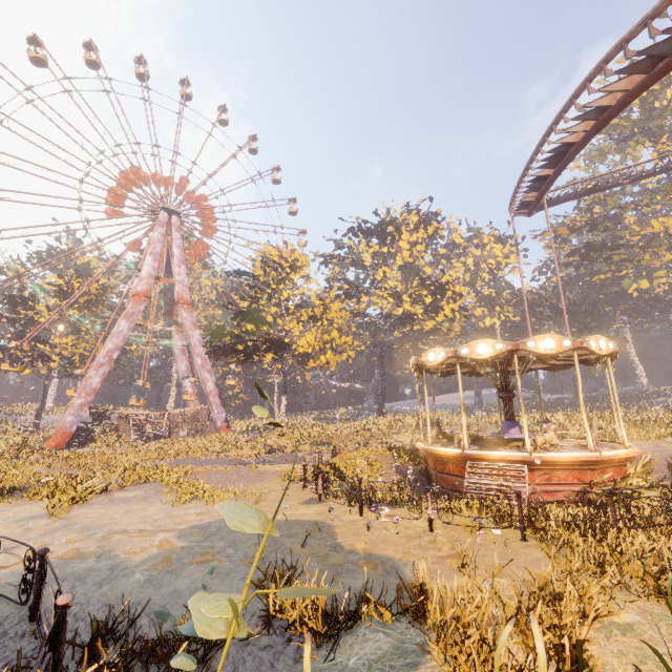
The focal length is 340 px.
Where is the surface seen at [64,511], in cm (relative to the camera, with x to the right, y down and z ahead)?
(-808, 523, 1000)

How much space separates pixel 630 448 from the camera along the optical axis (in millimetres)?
11016

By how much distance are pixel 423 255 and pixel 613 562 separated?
45.0 metres

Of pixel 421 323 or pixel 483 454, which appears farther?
pixel 421 323

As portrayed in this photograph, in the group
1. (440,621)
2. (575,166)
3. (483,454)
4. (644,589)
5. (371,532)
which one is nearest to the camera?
(440,621)

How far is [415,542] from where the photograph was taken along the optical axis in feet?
24.5

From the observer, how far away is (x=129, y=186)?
135 feet

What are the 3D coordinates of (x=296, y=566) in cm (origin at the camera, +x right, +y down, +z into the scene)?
(-76, 443, 646)

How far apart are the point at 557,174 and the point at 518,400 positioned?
5591 cm

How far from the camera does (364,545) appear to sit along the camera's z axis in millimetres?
7395

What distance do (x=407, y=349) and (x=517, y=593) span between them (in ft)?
210

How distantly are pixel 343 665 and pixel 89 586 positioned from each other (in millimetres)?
4879

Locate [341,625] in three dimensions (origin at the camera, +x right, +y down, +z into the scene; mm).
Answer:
(75, 3740, 4344)

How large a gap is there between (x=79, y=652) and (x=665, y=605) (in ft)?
27.6

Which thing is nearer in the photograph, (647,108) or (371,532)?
(371,532)

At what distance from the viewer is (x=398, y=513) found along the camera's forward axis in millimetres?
9578

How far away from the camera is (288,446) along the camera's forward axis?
2952 centimetres

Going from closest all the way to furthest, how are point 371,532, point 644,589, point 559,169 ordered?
1. point 644,589
2. point 371,532
3. point 559,169

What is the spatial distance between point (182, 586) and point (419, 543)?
480cm

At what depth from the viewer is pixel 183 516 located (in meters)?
9.69

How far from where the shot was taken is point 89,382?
30.8 meters

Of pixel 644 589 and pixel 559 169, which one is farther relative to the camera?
pixel 559 169

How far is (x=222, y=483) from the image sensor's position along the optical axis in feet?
46.2
